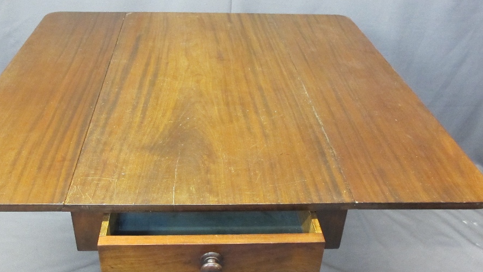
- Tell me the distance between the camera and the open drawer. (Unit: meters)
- It's 1.29m away.
